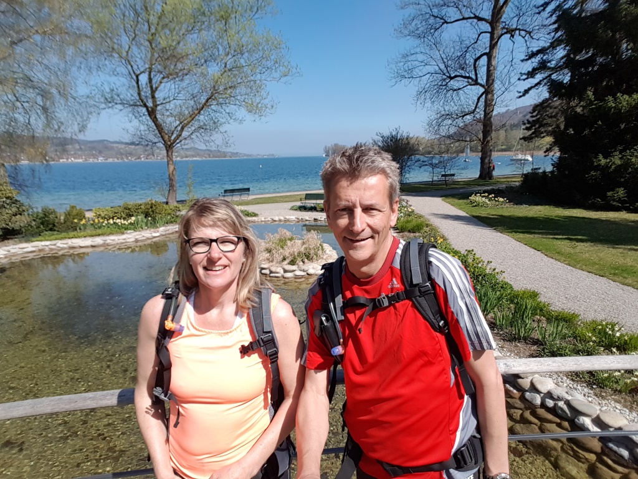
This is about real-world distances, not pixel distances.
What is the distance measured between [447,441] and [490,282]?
18.8 feet

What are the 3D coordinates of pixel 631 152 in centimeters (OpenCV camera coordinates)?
(1300, -362, 1573)

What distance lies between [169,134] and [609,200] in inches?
969

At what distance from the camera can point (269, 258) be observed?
1103 cm

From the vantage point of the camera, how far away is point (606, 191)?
54.7 ft

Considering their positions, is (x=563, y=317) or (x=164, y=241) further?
(x=164, y=241)

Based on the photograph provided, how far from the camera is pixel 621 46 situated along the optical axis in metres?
16.1

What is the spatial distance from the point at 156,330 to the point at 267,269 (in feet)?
28.9

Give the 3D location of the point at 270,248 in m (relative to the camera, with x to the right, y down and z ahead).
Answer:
(-1.45, 0.27, 11.20)

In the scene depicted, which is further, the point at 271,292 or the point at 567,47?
the point at 567,47

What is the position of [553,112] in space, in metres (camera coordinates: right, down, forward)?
(14.38, -7.77, 23.17)

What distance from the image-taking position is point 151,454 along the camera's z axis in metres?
1.91

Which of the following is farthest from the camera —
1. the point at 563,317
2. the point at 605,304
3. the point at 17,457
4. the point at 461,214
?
the point at 461,214

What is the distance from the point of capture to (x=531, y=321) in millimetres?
5500

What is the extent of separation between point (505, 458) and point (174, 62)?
2486 cm

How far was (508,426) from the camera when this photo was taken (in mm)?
4203

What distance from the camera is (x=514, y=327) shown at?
5.40 meters

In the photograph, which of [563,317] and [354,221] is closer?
[354,221]

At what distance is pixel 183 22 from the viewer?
21.0 m

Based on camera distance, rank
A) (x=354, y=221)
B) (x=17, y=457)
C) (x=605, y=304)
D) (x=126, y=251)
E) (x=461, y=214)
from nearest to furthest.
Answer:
1. (x=354, y=221)
2. (x=17, y=457)
3. (x=605, y=304)
4. (x=126, y=251)
5. (x=461, y=214)

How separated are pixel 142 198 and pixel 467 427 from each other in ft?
170

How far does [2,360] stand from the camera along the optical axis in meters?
6.24

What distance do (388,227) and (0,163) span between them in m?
19.0
